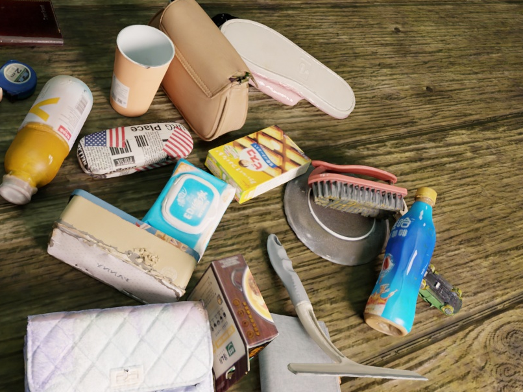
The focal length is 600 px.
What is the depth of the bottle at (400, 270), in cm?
83.9
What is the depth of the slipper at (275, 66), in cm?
100.9
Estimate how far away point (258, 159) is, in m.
0.868
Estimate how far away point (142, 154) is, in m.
0.797
